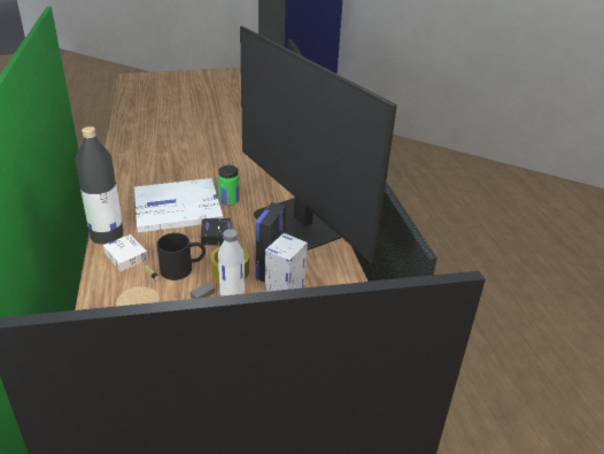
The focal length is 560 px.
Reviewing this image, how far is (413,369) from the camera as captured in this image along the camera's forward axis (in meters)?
0.944

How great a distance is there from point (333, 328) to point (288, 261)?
1.282ft

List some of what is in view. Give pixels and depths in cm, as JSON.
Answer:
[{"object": "bottle", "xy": [231, 264], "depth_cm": 122.1}, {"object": "box", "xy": [125, 252], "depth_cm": 137.3}]

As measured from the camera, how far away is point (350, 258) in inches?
56.79

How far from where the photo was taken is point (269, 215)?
4.198ft

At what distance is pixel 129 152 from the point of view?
1.852m

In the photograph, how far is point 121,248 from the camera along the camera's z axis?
1.383m

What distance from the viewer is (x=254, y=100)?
1536 mm

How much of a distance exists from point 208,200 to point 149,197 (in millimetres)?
172

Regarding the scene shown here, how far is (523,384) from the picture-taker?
2.245 meters

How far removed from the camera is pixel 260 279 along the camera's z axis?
1.350 meters

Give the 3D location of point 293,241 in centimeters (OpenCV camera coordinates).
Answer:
(-2.1, 3.3, 127.6)

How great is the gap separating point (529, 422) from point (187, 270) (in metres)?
1.437

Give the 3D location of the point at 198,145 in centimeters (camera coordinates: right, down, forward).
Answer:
(-35.9, -28.2, 191.0)

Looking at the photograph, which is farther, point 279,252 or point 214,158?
point 214,158

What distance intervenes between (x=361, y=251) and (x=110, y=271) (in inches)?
23.87

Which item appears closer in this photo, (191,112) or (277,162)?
(277,162)

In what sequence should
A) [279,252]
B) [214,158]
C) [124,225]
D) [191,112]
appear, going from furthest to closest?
[191,112] → [214,158] → [124,225] → [279,252]
